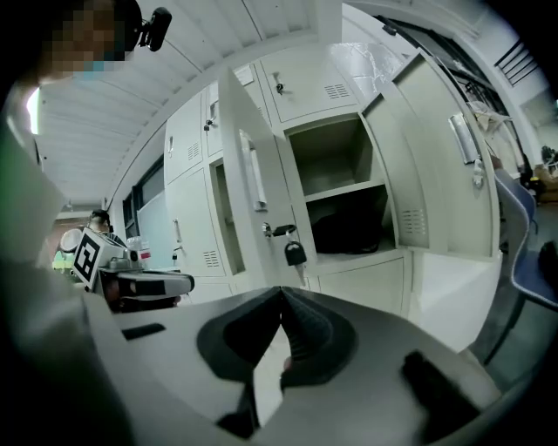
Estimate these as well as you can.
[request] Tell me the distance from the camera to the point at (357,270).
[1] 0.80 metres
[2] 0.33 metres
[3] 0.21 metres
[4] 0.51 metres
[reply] 2
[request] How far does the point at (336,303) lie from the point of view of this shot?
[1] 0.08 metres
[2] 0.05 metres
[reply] 1
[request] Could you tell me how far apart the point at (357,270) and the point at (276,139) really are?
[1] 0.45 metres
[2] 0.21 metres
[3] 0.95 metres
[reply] 1
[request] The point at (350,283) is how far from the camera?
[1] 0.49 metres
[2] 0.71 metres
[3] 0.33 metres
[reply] 3
